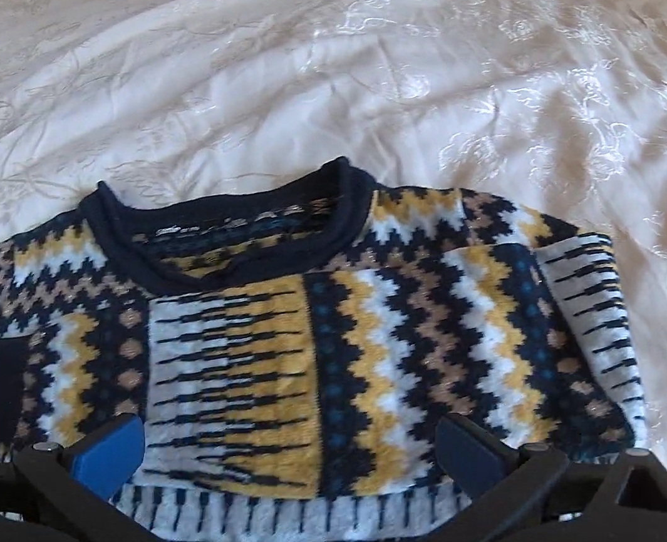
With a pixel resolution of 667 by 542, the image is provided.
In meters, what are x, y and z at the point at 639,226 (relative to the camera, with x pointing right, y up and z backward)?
(0.211, 0.035, -0.268)

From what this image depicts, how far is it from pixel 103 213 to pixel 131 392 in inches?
5.83

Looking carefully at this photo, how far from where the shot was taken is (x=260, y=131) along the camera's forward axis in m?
0.35

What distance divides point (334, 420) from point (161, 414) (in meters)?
0.08

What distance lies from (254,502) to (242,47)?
0.45 metres

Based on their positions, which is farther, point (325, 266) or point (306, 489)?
point (325, 266)

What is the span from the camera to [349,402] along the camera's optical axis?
0.671ft

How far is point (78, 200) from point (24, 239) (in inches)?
2.10

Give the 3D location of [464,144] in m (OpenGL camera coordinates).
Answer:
(0.099, 0.096, -0.332)

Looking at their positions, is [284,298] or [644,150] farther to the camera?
[644,150]

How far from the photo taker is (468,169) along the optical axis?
0.31m

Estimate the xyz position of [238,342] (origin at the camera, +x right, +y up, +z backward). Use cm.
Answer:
(-4.7, -3.6, -22.6)

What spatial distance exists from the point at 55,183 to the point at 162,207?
117 millimetres

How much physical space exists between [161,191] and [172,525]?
0.23 meters

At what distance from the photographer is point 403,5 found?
0.52m

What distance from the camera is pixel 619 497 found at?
2.51 inches

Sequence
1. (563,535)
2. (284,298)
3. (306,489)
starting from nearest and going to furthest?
(563,535)
(306,489)
(284,298)

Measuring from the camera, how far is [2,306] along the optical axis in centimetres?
25.2

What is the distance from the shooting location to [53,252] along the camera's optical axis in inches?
10.94

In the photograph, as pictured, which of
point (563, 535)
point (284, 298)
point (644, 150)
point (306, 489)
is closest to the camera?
point (563, 535)

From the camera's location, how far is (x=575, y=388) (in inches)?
8.05

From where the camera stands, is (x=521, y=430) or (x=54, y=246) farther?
(x=54, y=246)

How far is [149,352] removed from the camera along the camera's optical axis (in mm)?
229
